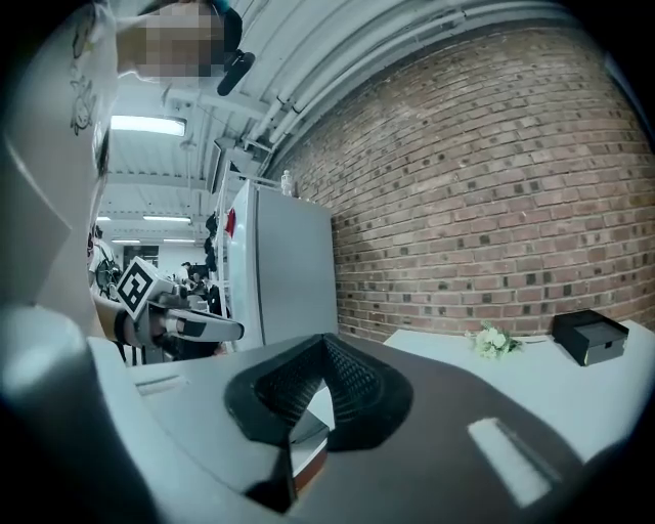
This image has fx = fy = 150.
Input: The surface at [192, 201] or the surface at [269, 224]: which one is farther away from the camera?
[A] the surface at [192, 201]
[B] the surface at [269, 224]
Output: A
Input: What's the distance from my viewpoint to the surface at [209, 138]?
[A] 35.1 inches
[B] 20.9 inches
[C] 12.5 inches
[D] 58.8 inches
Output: D
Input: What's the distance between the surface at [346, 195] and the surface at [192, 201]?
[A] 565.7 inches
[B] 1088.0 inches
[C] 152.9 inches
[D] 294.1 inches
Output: C
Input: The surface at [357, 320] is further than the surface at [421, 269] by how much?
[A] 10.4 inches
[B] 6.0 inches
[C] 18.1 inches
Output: A
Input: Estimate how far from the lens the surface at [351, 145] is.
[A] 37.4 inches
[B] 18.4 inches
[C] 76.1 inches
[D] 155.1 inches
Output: A
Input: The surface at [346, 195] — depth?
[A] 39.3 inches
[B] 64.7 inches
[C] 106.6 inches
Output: A
